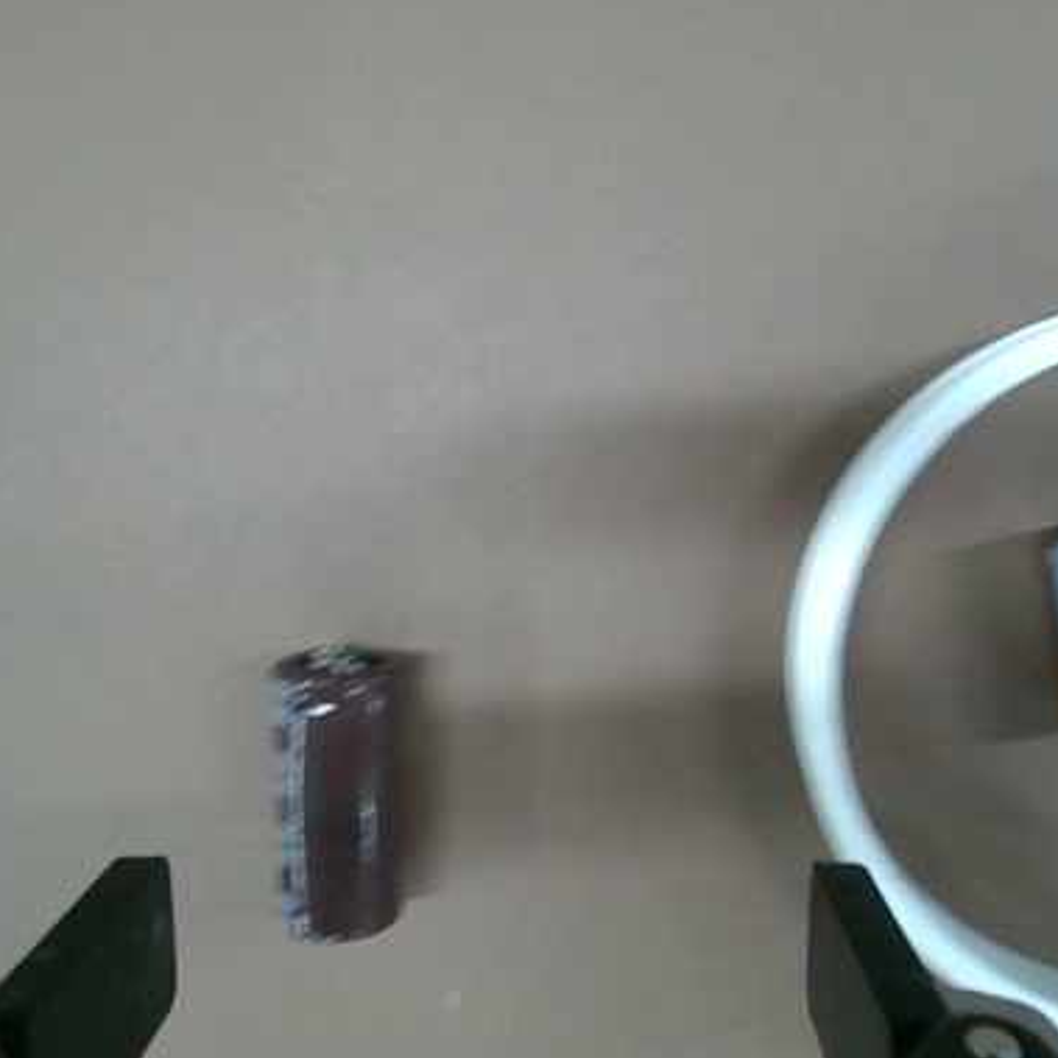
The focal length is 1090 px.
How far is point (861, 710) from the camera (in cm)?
25.3
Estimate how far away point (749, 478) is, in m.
0.251
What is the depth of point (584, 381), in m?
0.253
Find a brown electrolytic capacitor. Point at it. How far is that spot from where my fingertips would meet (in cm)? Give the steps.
Where the fingertips would meet: pixel (491, 920), depth ≈ 16.4 cm
Brown electrolytic capacitor: pixel (336, 693), depth ≈ 24.4 cm
Forward = object depth - fingertip depth = 24.4 - 16.4 = 8.0 cm
Right of the fingertips ≈ -4.0 cm
Down from the fingertips ≈ -2.1 cm
Total distance = √(forward² + right² + down²) = √(8.0² + (-4.0)² + (-2.1)²) = 9.2 cm
